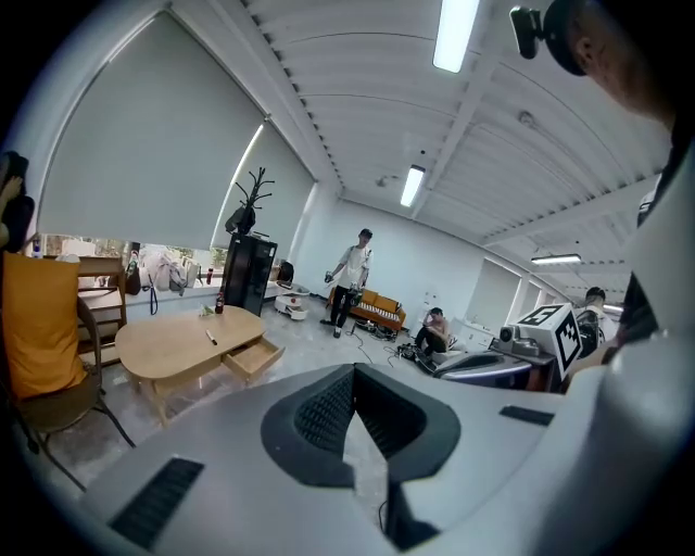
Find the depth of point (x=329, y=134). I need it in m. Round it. ~2.0 m
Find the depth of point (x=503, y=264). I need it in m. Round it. ~3.5 m
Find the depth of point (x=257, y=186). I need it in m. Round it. ~1.4 m
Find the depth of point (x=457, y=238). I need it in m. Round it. ~3.7 m
